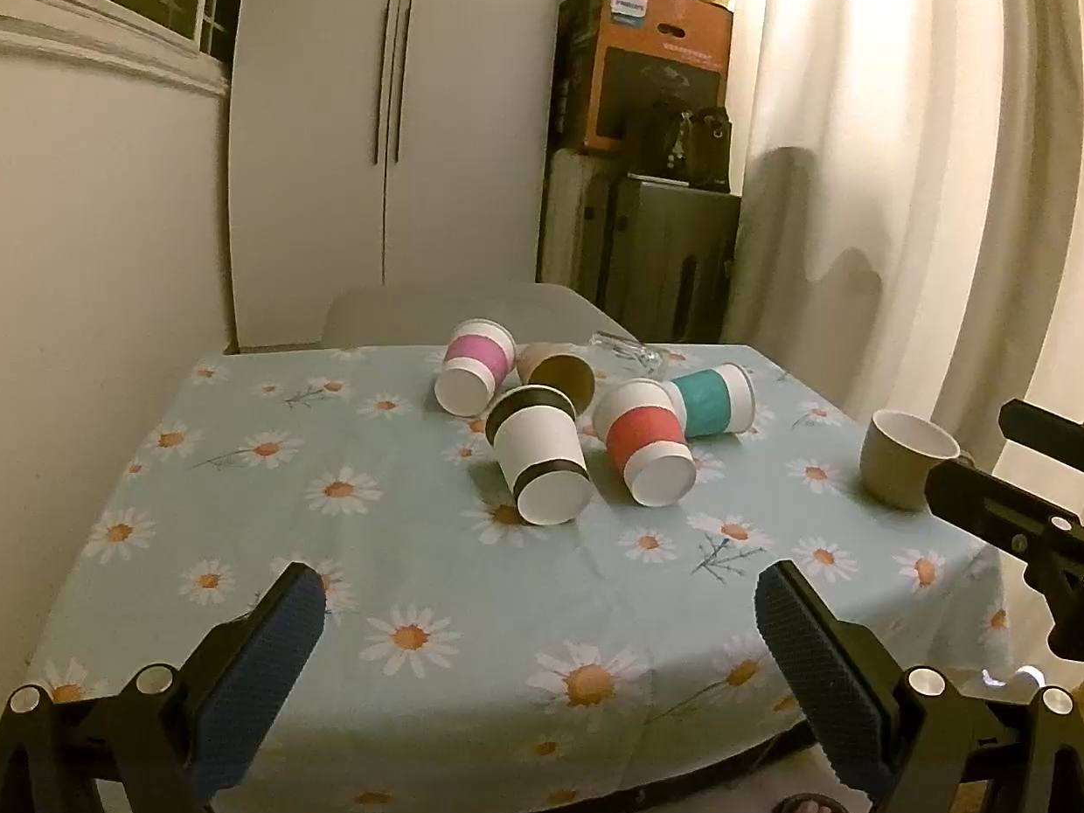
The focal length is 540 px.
> Would you be wrong to say the teal-banded cup at (713, 399) is in neither the centre nor the right of the picture?
yes
> Because of the teal-banded cup at (713, 399), which side of the frame is the risky lane, left or right?
right
